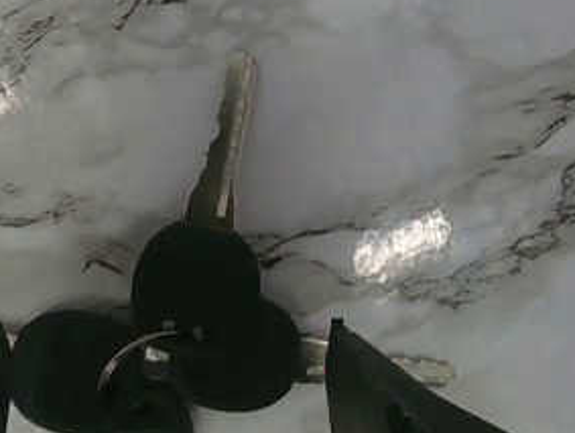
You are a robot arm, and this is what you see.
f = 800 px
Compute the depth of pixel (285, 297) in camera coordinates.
17.7 centimeters
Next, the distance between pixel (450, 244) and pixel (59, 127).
8.7 centimeters
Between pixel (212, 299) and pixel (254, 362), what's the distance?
1.7 centimeters
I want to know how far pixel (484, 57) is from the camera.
16.8 centimeters
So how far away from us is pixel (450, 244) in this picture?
17.7 centimeters
